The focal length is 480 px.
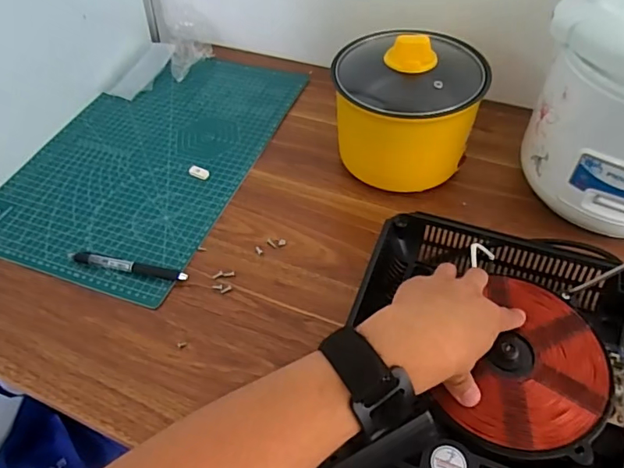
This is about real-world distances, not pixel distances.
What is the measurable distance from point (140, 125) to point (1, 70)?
6.94 inches

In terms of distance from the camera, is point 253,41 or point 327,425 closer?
point 327,425

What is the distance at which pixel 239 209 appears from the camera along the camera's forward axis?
585mm

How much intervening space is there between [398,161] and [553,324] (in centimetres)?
24.2

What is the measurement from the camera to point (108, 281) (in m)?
0.517

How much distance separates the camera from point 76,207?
595 millimetres

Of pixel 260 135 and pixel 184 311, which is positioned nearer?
pixel 184 311

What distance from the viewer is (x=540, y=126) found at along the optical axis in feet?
1.684

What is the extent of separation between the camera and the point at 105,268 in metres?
0.524

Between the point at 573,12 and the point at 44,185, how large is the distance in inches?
24.93

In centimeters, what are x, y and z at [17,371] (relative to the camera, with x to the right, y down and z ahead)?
(-28.2, 13.2, 46.0)

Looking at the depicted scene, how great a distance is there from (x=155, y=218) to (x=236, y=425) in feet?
1.281

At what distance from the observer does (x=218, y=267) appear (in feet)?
1.731

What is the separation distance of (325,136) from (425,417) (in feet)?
1.514

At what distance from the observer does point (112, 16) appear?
2.414 ft

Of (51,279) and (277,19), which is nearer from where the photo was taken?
(51,279)

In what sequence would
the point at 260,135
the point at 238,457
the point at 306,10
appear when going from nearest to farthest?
the point at 238,457, the point at 260,135, the point at 306,10

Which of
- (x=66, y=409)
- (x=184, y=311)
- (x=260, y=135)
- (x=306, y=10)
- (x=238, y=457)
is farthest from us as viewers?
(x=306, y=10)

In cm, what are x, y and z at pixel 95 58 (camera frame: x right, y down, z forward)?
(-32.9, -26.6, 73.1)

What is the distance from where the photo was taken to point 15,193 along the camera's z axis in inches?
24.19

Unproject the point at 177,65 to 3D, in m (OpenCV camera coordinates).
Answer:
(-0.219, -0.274, 0.784)

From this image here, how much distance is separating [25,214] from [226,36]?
17.48 inches

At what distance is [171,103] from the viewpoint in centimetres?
73.4
